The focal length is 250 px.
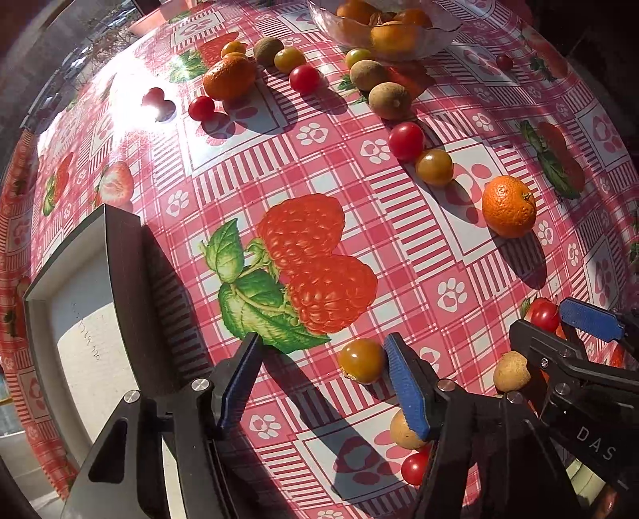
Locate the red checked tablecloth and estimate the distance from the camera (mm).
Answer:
(343, 159), 131 mm

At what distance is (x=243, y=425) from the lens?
0.121 metres

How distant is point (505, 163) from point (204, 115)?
0.705 feet

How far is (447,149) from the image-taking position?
12.9cm

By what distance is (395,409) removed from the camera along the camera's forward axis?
11.7cm

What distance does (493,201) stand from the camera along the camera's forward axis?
104 mm

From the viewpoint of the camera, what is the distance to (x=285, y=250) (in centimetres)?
12.8

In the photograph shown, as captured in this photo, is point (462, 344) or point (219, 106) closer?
point (462, 344)

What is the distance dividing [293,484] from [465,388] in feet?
0.404

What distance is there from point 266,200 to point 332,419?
127 mm

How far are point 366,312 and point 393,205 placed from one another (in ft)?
0.196

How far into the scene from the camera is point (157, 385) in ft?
0.333

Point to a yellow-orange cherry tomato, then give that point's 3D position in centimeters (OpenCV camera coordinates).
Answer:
[361, 360], at (1.8, 4.0, 10.6)

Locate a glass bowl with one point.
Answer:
(439,38)

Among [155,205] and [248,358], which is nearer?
[248,358]

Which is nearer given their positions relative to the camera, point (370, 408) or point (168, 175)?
point (370, 408)

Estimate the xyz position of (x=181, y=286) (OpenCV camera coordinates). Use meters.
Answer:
(-0.084, 0.008, 0.130)

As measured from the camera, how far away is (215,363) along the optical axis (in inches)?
4.91

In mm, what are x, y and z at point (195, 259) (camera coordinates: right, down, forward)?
(-74, -8, 131)

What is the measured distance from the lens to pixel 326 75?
139 millimetres
